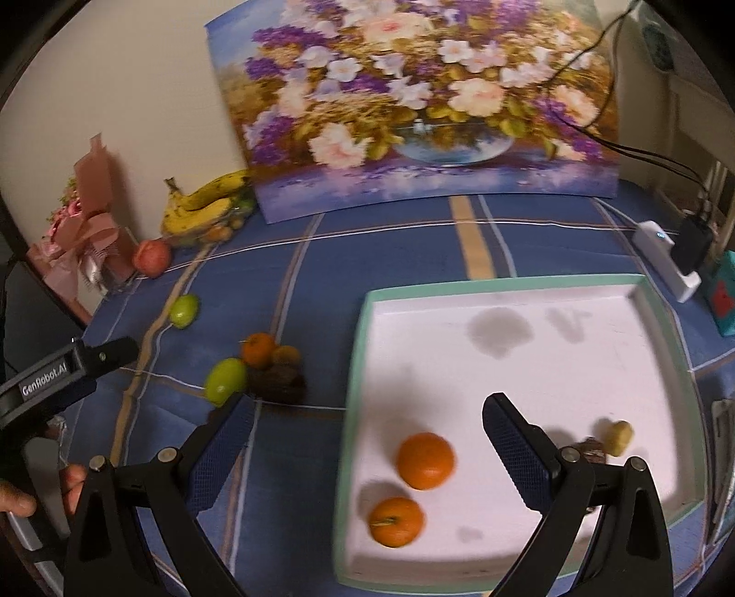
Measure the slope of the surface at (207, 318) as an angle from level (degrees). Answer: 0
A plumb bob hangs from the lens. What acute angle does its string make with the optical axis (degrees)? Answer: 42
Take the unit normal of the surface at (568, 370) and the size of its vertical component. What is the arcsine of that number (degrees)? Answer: 89
